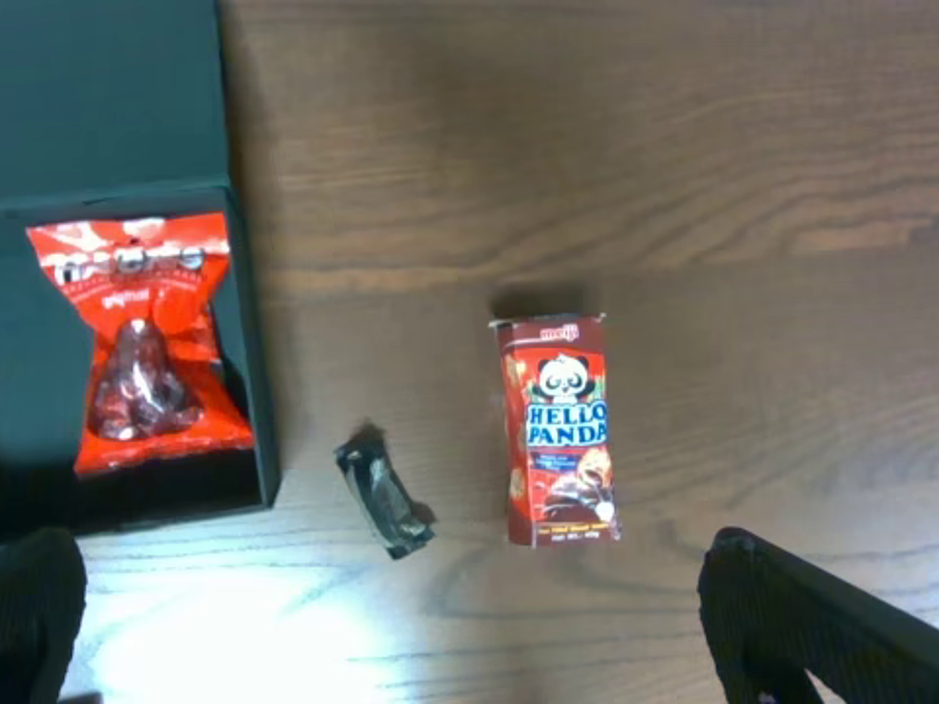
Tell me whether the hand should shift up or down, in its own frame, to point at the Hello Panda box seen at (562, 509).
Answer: down
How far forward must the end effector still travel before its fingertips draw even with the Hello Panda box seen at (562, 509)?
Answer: 24.4cm
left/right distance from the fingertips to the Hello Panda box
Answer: 10.5cm to the right
